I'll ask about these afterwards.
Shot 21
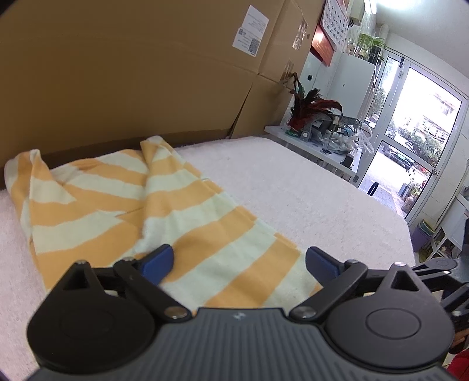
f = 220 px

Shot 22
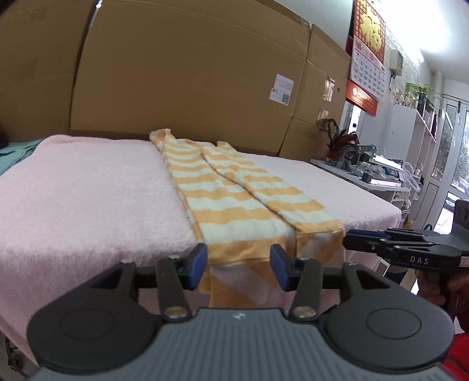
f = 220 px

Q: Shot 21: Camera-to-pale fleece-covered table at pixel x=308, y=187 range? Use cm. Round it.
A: About 35 cm.
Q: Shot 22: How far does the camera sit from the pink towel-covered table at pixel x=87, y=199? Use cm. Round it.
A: About 20 cm.
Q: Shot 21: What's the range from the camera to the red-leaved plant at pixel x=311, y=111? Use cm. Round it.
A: About 58 cm.
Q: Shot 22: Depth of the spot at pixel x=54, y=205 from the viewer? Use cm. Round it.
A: About 17 cm.
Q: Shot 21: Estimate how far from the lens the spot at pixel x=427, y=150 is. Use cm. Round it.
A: About 160 cm.
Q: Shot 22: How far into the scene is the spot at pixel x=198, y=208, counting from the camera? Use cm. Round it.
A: About 22 cm.
